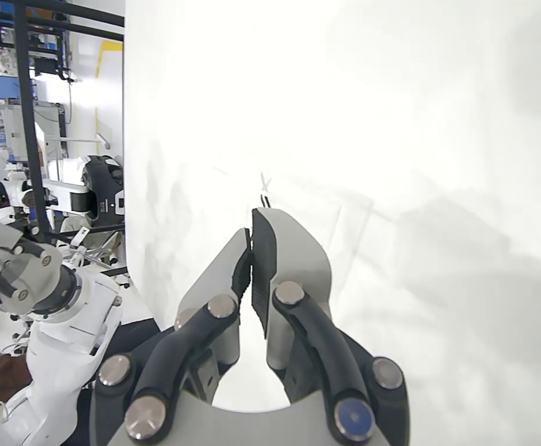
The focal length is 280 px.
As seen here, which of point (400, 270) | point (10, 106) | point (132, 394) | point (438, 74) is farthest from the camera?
point (10, 106)

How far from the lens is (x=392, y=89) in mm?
139

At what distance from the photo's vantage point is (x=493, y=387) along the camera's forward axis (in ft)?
0.423

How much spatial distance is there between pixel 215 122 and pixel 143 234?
29.5cm

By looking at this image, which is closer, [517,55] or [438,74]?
[517,55]

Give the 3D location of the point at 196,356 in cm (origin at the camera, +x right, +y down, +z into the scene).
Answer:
(-1.9, 3.4, 7.3)

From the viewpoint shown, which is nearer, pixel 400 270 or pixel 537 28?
pixel 537 28

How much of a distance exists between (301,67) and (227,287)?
0.506ft

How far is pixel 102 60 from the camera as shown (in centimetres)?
188.7

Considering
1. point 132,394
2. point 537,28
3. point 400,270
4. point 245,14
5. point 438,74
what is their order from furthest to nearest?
1. point 245,14
2. point 400,270
3. point 438,74
4. point 537,28
5. point 132,394

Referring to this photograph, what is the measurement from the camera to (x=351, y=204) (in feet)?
0.558

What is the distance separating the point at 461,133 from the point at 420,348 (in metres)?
0.111

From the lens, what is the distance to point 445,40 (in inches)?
4.60

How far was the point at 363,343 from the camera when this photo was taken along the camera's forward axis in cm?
18.1

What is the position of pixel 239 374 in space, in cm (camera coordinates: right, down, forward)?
(-3.3, 16.2, 31.0)

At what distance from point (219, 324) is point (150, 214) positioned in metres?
0.400

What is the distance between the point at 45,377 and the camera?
403mm

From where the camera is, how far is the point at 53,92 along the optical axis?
2.840m

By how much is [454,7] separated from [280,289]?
0.138m

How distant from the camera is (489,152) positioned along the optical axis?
4.50 inches

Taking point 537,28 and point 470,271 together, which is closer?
point 537,28

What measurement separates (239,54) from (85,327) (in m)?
0.398

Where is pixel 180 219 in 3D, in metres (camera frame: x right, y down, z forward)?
(-0.114, -0.004, 0.358)
